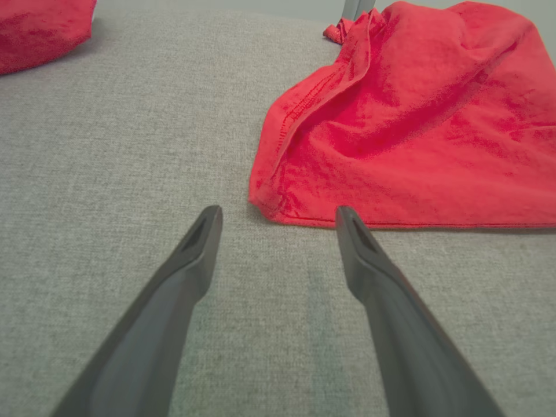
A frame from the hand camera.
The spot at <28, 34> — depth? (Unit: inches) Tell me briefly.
6.6 in or so.
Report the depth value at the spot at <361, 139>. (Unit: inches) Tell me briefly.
Looks like 6.4 in.
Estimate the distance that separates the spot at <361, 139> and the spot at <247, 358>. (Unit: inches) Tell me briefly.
Approximately 4.9 in.
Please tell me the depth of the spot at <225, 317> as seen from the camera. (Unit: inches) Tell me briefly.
Roughly 4.5 in.
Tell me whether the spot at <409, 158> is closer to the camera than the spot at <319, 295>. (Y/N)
N.
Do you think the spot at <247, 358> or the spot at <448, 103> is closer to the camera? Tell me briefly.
The spot at <247, 358> is the nearer one.
